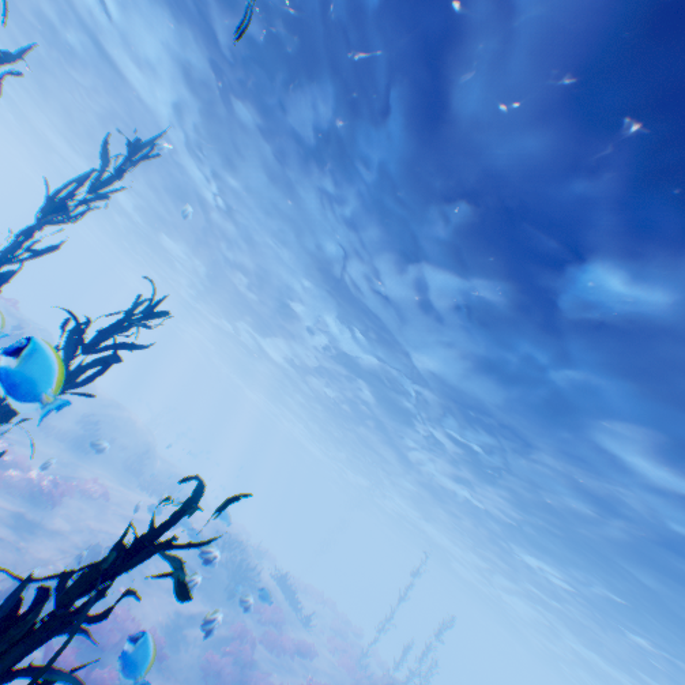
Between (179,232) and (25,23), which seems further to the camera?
(179,232)

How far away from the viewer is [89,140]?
2572cm

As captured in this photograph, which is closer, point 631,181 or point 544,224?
point 631,181

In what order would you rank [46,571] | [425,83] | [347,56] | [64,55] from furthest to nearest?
[64,55]
[46,571]
[347,56]
[425,83]

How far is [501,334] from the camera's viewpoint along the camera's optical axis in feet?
37.0

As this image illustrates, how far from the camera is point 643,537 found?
13.8m

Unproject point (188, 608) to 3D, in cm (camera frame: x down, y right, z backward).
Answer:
(980, -571, -1606)

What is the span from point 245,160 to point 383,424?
16644 millimetres

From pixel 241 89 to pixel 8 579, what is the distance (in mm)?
13849

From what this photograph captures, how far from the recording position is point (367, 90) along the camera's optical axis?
28.1 feet

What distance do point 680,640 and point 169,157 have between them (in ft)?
94.8

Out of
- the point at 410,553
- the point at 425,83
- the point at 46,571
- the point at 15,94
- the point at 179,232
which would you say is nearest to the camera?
the point at 425,83

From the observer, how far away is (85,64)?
1758 centimetres

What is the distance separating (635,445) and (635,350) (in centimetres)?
350

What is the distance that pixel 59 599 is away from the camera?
8.22 feet

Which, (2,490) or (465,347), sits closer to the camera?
(465,347)

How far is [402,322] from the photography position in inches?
575

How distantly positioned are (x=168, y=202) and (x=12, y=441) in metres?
13.7

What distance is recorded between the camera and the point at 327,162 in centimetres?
1112

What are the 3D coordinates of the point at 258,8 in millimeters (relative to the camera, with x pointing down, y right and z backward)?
(-6939, -1763, -8955)

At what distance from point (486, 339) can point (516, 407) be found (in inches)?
116

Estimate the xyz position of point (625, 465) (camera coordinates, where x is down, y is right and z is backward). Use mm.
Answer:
(3220, 7449, -11699)

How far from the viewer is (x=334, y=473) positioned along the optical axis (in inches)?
2502
